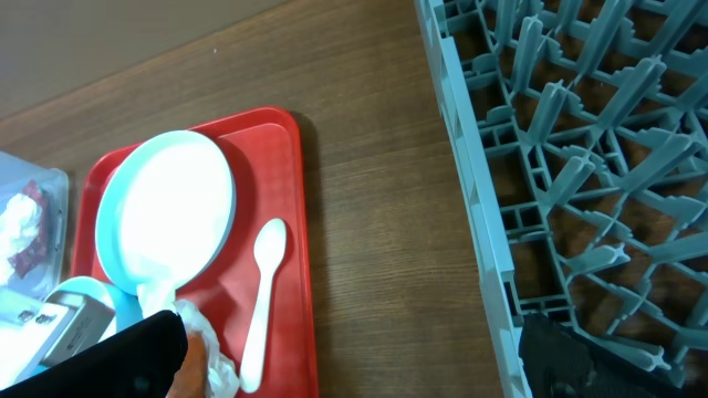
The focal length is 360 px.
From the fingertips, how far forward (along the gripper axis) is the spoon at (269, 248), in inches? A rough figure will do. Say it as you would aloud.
nine inches
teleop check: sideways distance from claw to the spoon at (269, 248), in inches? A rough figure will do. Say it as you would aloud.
left three inches
